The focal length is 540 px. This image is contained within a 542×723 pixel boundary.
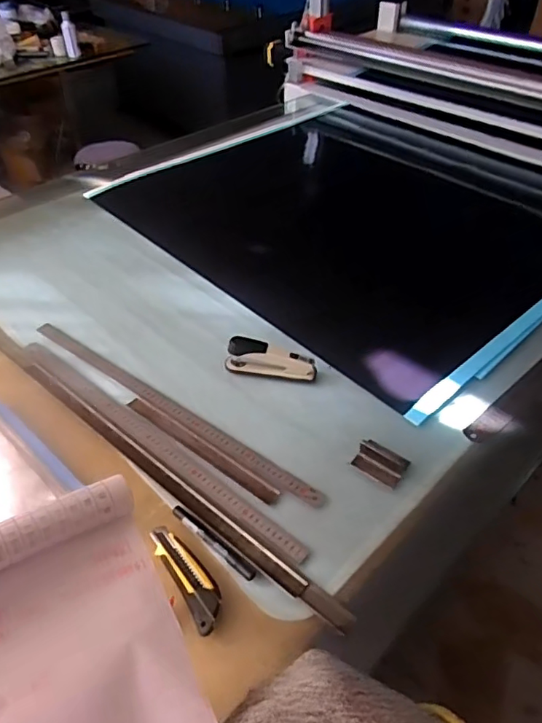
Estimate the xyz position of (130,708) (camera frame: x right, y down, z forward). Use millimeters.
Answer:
(-57, 140, 217)

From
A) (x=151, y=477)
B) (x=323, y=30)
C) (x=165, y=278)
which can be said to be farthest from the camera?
(x=323, y=30)

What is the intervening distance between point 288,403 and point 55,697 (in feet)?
2.098

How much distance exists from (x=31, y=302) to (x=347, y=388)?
0.611 metres

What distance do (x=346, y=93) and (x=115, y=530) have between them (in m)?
1.928

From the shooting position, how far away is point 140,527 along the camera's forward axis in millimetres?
689

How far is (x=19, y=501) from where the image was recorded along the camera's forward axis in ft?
2.250

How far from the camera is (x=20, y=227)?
49.25 inches

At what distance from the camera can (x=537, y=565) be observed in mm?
1387

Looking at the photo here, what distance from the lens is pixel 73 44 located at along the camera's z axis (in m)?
2.234

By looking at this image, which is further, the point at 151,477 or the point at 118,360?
the point at 118,360

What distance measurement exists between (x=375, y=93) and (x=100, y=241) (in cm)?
121.7

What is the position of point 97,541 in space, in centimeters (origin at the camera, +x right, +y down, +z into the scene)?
(-7.8, 8.1, 24.3)

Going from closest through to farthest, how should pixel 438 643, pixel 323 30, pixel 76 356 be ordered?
pixel 76 356, pixel 438 643, pixel 323 30

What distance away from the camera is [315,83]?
5.968 feet

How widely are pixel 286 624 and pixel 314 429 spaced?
0.919ft

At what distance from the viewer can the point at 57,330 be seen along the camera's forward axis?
0.958m

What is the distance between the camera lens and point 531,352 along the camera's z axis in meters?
0.913

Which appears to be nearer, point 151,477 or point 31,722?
point 31,722

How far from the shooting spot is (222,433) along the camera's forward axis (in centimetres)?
79.8

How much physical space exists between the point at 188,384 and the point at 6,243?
638 mm

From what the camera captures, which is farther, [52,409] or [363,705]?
[52,409]

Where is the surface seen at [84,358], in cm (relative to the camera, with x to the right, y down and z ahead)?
(-31.6, -0.6, 91.4)
